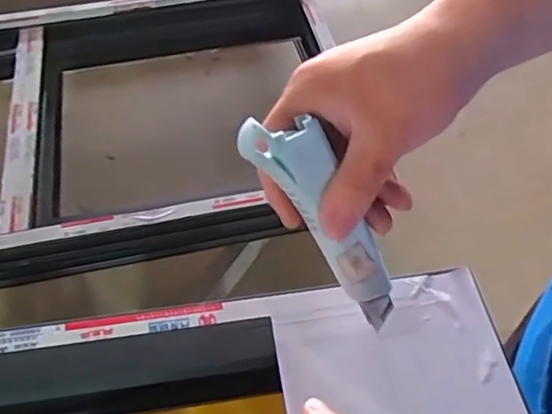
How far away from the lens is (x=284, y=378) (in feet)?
1.247

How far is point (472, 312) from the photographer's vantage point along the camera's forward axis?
401mm

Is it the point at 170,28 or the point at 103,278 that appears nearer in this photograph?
the point at 103,278

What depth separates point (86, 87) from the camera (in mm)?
1858

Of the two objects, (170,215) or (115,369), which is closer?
(115,369)

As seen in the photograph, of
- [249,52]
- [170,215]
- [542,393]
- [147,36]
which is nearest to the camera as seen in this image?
[542,393]

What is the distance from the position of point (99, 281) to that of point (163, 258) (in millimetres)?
167

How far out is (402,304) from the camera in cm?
40.7

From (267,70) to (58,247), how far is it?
44.41 inches

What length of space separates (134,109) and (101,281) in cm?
69.7

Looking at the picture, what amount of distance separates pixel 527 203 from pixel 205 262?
93.7 centimetres

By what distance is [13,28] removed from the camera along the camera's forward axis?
1638mm

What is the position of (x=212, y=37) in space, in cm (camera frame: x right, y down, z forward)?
(-20.4, -54.9, 190.6)

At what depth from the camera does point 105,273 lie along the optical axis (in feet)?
4.760

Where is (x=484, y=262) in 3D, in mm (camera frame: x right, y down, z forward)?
(620, 166, 1746)

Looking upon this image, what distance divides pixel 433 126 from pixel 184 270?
1.265 m

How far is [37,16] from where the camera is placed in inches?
64.72

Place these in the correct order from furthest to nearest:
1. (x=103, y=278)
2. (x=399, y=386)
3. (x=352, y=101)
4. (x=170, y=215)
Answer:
1. (x=103, y=278)
2. (x=170, y=215)
3. (x=399, y=386)
4. (x=352, y=101)

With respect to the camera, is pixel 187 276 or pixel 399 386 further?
pixel 187 276

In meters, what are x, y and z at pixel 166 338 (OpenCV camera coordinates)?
(-0.073, 0.087, 0.392)

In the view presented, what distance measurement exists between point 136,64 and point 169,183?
41.5cm

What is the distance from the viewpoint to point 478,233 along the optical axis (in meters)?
1.717

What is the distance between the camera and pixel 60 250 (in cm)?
123.0
